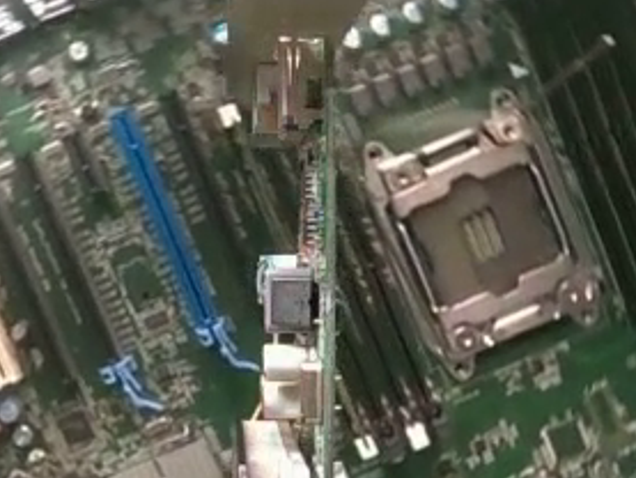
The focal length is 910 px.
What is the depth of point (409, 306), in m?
0.365
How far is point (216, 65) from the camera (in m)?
0.361
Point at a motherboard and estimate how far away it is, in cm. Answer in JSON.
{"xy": [554, 378], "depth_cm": 37.0}
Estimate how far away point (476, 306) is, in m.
0.362
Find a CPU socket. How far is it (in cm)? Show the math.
Location: (483, 228)
Endpoints: (443, 139), (525, 332)
Apparent size = sqrt((525 - 443)^2 + (332 - 139)^2) = 210 px
Physical size: about 8.4 cm
Distance from the camera = focal length * physical size / apparent size = 910 * 8.4 / 210 = 36.4 cm
